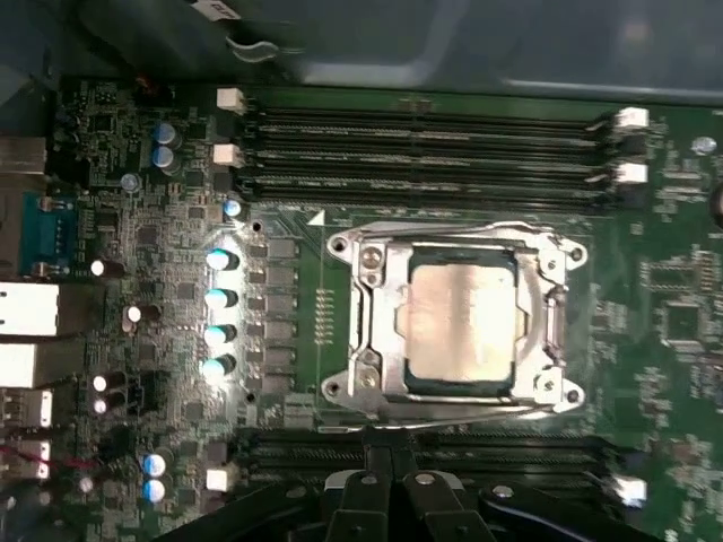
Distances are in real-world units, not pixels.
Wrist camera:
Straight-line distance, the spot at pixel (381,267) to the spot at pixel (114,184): 4.4 inches.
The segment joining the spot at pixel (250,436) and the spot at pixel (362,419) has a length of 1.7 inches.
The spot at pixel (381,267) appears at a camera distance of 6.8 inches.
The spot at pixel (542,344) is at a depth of 6.8 inches.
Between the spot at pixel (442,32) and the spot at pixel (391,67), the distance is 1.2 inches.
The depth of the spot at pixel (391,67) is 6.8 inches.
